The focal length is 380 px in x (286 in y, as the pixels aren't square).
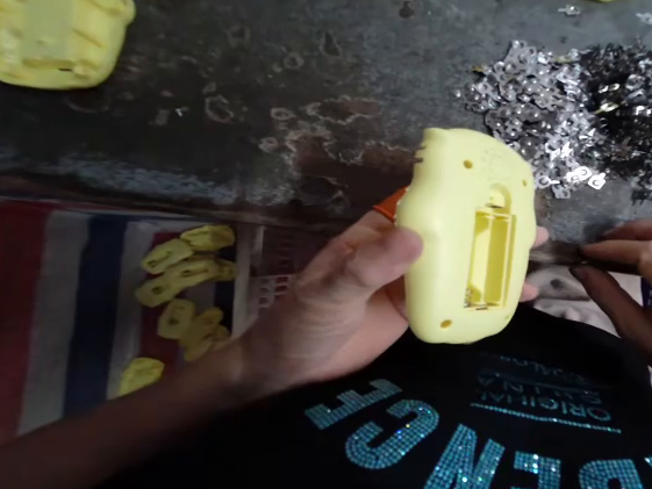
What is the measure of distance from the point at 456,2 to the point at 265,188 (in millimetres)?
199

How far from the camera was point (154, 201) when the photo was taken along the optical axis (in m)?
0.277

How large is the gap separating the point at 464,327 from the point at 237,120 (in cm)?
21.2

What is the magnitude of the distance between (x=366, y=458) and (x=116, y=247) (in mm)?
1033

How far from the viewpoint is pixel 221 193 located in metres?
0.264

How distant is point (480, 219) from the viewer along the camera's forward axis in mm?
148

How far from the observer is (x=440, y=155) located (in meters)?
0.137

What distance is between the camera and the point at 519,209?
15.0cm

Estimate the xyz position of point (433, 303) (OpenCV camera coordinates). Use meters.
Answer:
(0.038, 0.029, 0.137)

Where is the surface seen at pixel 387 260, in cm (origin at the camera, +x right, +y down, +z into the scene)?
(2.0, 0.7, 13.2)

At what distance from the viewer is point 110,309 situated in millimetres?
1070

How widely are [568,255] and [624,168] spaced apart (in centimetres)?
8.2

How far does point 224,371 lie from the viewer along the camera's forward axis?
197 millimetres

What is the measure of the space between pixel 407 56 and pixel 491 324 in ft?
0.728

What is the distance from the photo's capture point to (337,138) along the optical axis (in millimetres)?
245

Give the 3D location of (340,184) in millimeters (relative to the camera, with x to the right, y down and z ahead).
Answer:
(10, -48, 241)

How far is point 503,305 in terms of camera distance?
0.148 m
